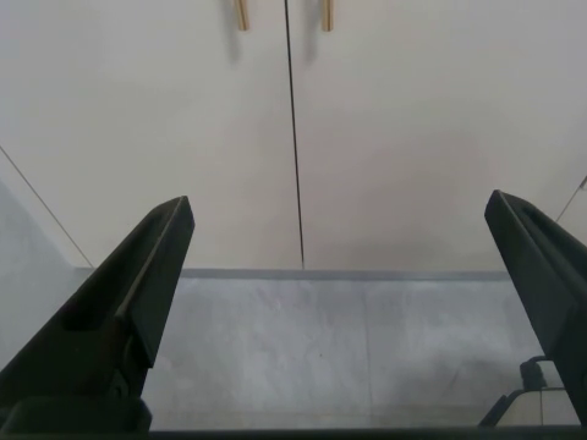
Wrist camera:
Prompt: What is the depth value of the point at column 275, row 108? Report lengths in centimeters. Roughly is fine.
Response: 47 cm

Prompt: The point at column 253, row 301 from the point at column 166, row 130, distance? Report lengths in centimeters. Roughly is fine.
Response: 42 cm

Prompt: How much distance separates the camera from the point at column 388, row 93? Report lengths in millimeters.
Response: 444 mm

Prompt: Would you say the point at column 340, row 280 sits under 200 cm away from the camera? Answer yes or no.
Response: Yes

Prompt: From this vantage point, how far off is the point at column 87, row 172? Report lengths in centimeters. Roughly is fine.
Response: 58 cm

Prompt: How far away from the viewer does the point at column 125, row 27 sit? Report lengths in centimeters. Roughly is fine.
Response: 41 cm

